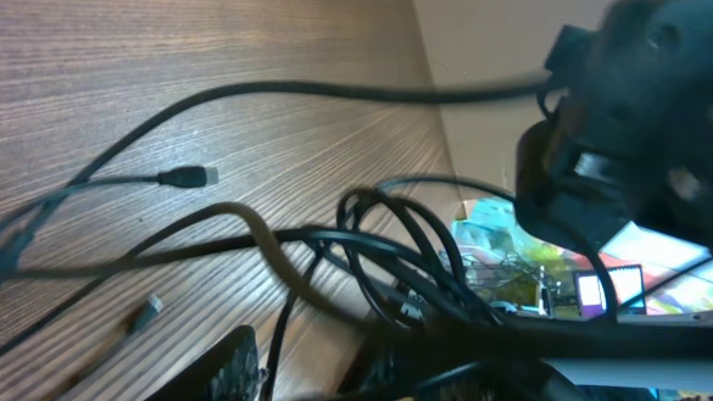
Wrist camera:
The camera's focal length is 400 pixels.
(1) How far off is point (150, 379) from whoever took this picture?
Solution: 0.242 m
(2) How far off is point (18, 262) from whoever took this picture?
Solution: 0.193 m
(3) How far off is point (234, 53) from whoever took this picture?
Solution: 0.343 m
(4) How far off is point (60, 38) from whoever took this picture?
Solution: 0.223 m
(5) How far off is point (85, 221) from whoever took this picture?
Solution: 0.222 m
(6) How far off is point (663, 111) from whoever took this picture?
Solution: 0.121 m
